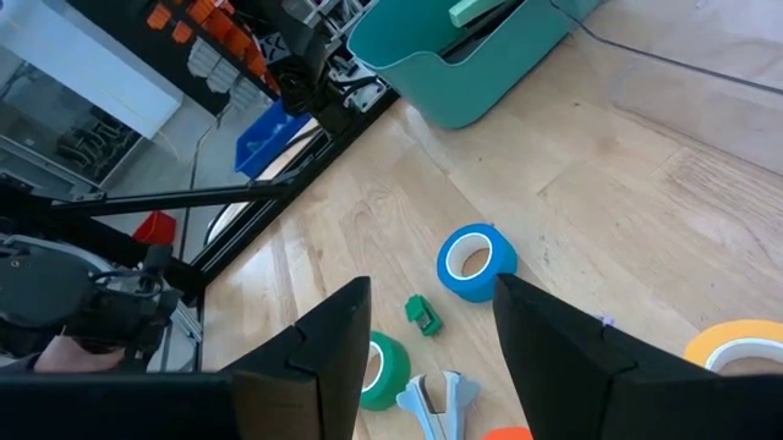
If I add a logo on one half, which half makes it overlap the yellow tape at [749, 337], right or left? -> Right
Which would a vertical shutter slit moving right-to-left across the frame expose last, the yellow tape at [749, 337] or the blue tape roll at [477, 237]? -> The blue tape roll
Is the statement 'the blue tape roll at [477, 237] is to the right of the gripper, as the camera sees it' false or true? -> True
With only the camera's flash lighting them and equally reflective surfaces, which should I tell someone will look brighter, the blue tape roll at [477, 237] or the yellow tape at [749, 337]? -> The yellow tape
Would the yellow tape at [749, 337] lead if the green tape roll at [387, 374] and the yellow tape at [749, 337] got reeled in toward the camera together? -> Yes
